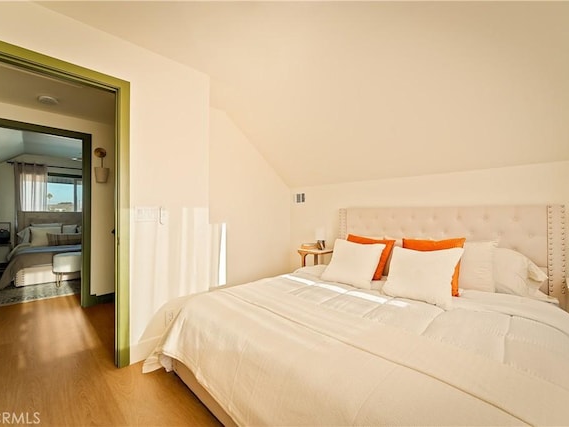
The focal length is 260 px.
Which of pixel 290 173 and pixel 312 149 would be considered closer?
pixel 312 149

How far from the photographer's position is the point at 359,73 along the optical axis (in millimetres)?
2147

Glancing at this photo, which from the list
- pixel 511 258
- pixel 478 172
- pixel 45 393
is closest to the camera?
pixel 45 393

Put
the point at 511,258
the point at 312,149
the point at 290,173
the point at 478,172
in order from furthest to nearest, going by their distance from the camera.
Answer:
1. the point at 290,173
2. the point at 312,149
3. the point at 478,172
4. the point at 511,258

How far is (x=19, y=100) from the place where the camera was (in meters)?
2.89

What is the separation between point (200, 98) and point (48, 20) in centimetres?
108

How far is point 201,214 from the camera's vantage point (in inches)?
98.9

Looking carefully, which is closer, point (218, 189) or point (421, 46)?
point (421, 46)

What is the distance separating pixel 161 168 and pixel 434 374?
2.30 metres

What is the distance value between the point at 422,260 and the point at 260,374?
146 centimetres

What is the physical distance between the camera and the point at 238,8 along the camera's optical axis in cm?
173

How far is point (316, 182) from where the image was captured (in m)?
3.75

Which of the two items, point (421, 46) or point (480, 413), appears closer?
point (480, 413)

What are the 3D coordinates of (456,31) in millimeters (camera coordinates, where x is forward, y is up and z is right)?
(1627, 1148, 1084)

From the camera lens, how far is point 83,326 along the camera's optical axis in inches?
110

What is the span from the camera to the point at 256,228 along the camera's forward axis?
12.2 ft

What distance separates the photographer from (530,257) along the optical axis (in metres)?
2.15

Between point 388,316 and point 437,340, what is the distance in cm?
33

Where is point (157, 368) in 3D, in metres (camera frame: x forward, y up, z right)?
(2.04, -1.19, -0.98)

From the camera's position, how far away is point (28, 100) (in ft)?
9.49

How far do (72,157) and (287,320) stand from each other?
22.3 feet

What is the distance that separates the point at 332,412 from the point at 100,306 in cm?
367

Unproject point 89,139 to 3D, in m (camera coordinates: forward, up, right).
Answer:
(3.57, 1.00, -2.62)
